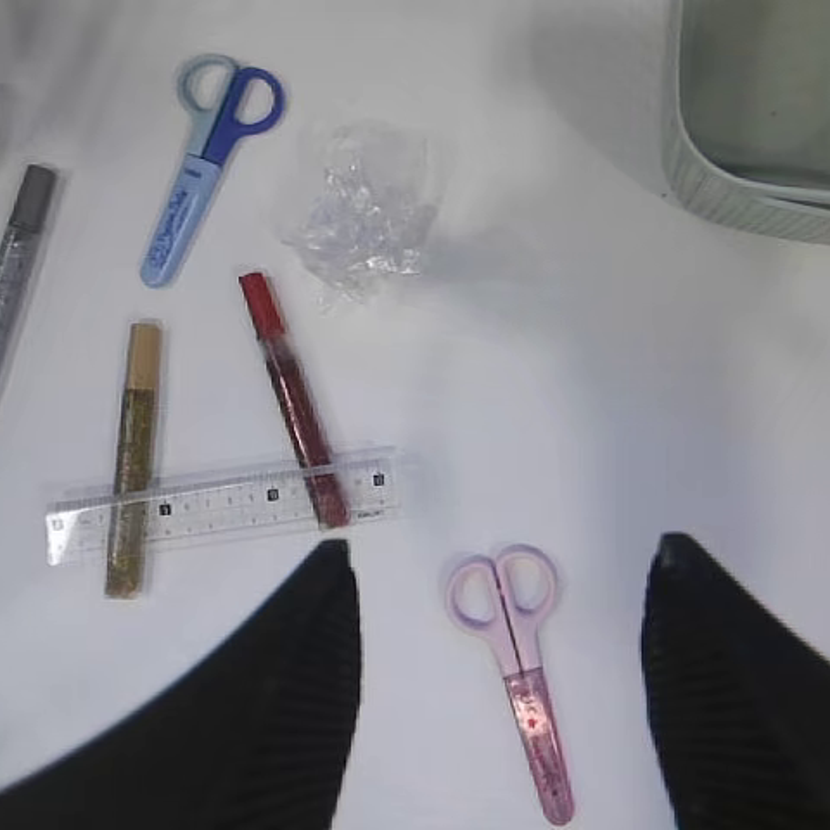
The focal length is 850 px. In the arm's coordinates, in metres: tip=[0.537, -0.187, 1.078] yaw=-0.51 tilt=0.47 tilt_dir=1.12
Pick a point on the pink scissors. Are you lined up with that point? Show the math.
Pink scissors: at (519, 664)
Going straight down, the gripper lands at: (502, 463)
Offset right in the image ≈ 0.007 m
Offset up in the image ≈ -0.092 m
Image right, in the arm's axes = (cos(yaw), sin(yaw)) = (cos(-0.51), sin(-0.51)) = (0.873, -0.488)
Image up, in the arm's axes = (-sin(yaw), cos(yaw)) = (0.488, 0.873)
Move = offset right × image right + offset up × image up = 0.007 × (0.873, -0.488) + (-0.092) × (0.488, 0.873) = (-0.039, -0.084) m
New position = tip + move = (0.537, -0.187) + (-0.039, -0.084) = (0.498, -0.271) m
Distance to move = √((-0.039)² + (-0.084)²) = 0.093 m
Lined up (within 0.02 m)? 0.093 ≥ 0.02, so no
